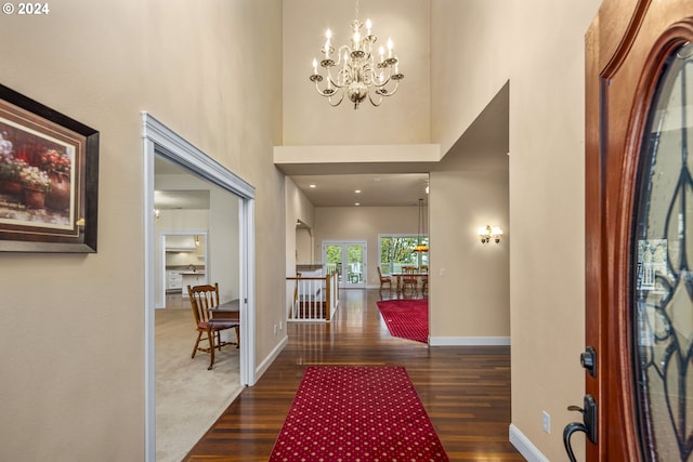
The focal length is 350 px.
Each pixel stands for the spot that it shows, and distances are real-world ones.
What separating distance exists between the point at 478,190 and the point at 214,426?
455 cm

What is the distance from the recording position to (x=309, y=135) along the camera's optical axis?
5.26 metres

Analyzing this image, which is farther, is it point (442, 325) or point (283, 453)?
point (442, 325)

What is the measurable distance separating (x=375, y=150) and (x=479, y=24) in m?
1.91

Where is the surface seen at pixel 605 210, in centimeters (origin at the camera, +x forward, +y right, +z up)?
(91, 68, 5)

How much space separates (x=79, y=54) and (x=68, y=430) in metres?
1.53

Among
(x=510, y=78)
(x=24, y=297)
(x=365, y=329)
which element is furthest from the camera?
(x=365, y=329)

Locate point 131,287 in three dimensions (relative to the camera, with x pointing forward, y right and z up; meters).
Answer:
(1.76, -1.09, -0.29)

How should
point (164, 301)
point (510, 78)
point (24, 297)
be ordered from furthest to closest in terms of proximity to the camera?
point (164, 301) > point (510, 78) > point (24, 297)

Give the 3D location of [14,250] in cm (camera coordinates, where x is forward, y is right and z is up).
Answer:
(117, -111, -7)

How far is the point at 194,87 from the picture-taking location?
8.29 feet

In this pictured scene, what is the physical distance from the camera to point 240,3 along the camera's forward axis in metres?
3.55

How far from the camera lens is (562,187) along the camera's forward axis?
76.3 inches

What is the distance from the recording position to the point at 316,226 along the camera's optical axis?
13.1m

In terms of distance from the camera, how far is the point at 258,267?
4.08 metres

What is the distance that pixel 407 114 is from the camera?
5207 mm

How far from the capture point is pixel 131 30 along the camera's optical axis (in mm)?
1762

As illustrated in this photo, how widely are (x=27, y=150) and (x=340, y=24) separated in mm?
5129

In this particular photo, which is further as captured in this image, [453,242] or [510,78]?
[453,242]

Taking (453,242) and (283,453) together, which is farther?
(453,242)

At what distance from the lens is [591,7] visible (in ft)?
5.33

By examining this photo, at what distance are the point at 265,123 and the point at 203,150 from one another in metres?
1.92

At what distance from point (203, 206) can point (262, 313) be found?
5739 millimetres
